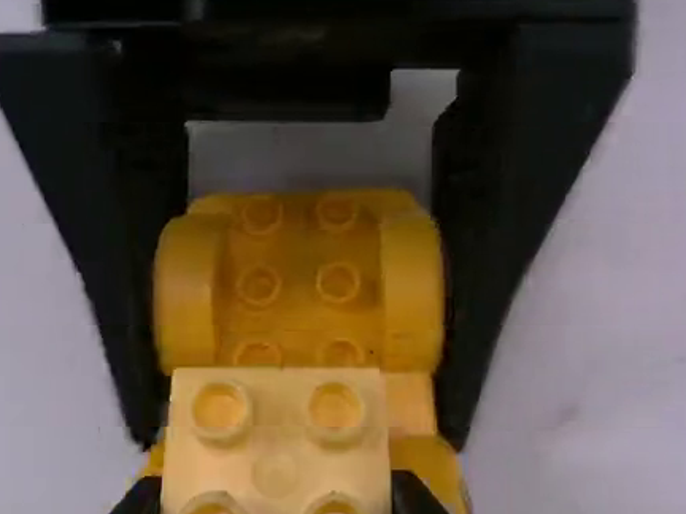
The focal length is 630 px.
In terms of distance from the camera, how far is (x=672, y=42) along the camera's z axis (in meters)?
0.191

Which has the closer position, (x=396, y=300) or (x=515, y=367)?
(x=396, y=300)

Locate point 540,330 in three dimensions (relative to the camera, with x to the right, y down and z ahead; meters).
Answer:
(0.046, 0.017, 0.149)

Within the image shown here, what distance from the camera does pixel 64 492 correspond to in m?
0.130

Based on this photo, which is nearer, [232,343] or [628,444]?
[232,343]

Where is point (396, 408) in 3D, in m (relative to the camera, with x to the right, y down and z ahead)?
(0.009, 0.026, 0.109)

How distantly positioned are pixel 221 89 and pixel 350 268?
5.7 centimetres

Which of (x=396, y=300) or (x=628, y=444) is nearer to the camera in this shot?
(x=396, y=300)

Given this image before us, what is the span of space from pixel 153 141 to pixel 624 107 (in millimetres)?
129

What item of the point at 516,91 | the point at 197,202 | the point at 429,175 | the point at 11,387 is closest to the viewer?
the point at 516,91

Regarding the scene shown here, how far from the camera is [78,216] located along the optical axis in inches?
4.04

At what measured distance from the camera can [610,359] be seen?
0.479 ft

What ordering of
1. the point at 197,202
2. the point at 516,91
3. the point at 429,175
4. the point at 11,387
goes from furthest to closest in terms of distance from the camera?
the point at 429,175, the point at 11,387, the point at 197,202, the point at 516,91

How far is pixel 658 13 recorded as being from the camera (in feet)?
0.644

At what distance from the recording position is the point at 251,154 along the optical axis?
0.568 ft

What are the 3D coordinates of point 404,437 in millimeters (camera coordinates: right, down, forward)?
(10, 31, 107)

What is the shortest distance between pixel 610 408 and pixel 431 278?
63 mm

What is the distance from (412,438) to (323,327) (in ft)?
0.080

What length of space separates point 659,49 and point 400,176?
8.6cm

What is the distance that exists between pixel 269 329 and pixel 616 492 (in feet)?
0.269

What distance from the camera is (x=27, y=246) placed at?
6.27 inches

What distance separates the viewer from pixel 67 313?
0.150 meters

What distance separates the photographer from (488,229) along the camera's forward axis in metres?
0.106
